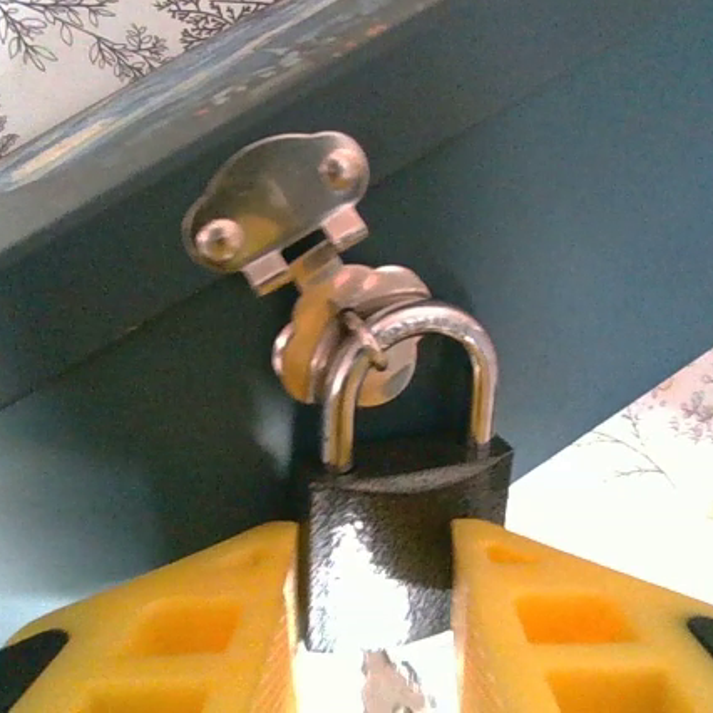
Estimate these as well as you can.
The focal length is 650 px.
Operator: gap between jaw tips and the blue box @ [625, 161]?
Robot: 69 mm
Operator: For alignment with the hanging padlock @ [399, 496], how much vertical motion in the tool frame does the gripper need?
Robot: 12 mm up
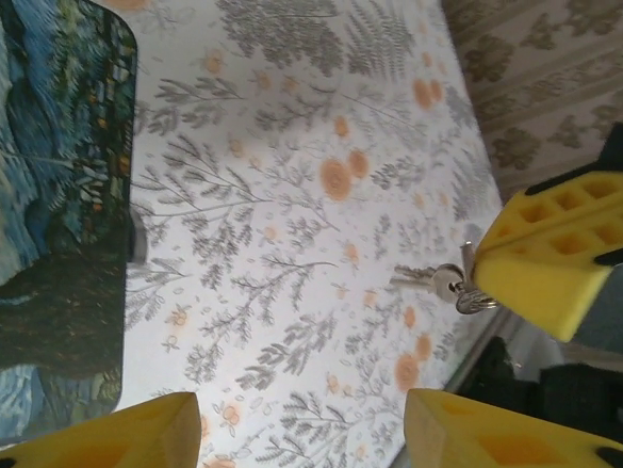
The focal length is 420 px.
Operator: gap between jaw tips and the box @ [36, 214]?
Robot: 121 mm
